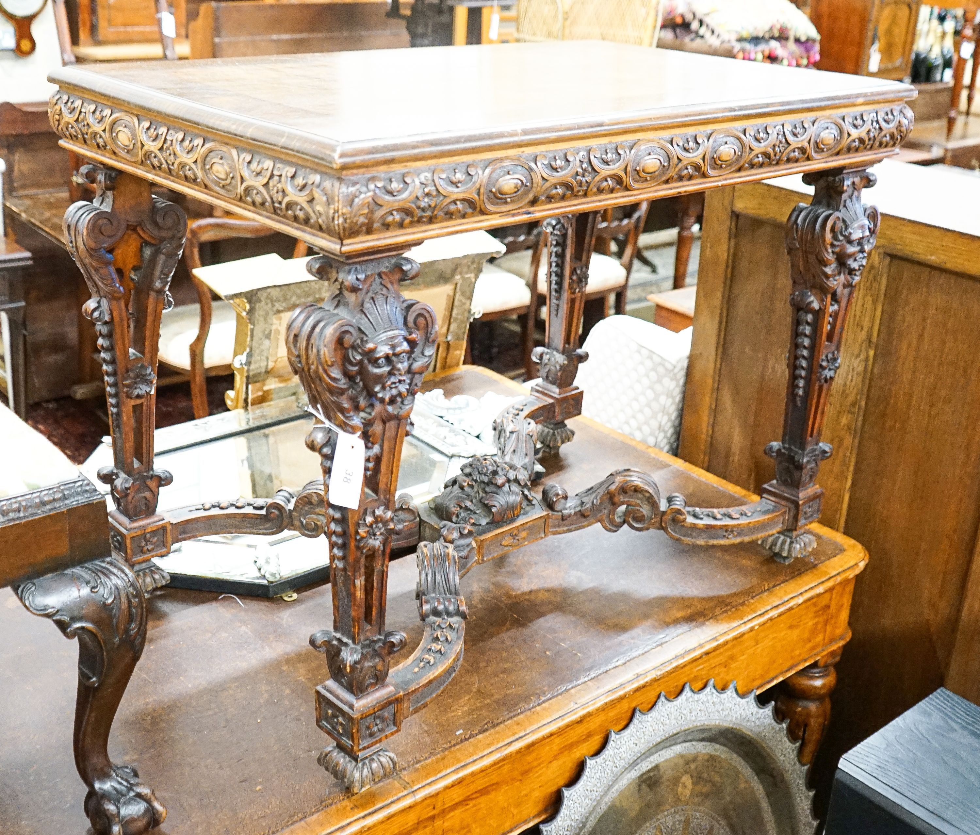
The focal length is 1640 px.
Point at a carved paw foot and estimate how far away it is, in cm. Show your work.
Pixel: (359, 766)
Edges: (317, 761), (396, 768)
Size in pixels = sqrt((396 - 317)^2 + (768 - 761)^2) = 79 px
Real size ≈ 10.1 cm
Distance from the camera = focal length * real size / size in pixels = 1640 * 10.1 / 79 = 209.7 cm
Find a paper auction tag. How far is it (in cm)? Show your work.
Pixel: (347, 471)
Edges: (344, 507), (350, 434)
Size in pixels = sqrt((350 - 344)^2 + (507 - 434)^2) = 73 px
Real size ≈ 8.4 cm
Distance from the camera = focal length * real size / size in pixels = 1640 * 8.4 / 73 = 188.7 cm
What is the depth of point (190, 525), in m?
2.49
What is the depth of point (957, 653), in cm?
268.3
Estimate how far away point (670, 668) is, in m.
2.41
